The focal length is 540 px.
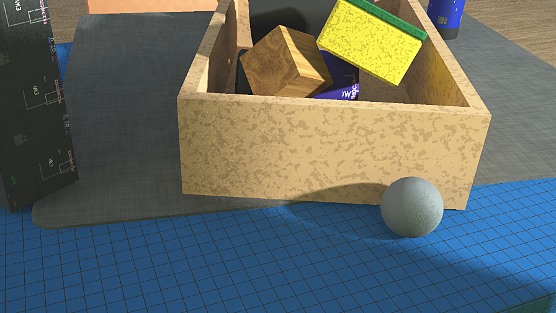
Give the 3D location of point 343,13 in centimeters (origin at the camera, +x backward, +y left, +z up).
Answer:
(-36.2, -4.4, 9.5)

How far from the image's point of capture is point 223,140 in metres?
0.361

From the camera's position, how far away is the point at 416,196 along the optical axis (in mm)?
336

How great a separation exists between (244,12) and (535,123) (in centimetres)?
32.3

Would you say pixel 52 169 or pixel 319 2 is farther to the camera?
pixel 319 2

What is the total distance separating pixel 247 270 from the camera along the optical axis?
326mm

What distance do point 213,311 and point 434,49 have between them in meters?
0.283

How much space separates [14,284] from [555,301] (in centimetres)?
31.8

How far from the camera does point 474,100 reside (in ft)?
1.186

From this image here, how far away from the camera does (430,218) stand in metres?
0.337

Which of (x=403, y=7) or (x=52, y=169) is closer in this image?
(x=52, y=169)

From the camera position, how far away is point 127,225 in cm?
35.7

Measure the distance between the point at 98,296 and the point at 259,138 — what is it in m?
0.138

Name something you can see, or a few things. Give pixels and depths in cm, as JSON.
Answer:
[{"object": "ball", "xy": [412, 207], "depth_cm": 33.5}, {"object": "block", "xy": [286, 65], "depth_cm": 37.2}]

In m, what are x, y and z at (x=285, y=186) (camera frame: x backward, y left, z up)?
(-0.379, -0.005, -0.021)

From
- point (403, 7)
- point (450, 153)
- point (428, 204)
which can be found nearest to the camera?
point (428, 204)

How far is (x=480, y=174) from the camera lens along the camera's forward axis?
16.67 inches

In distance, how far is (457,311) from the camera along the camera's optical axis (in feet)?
1.005
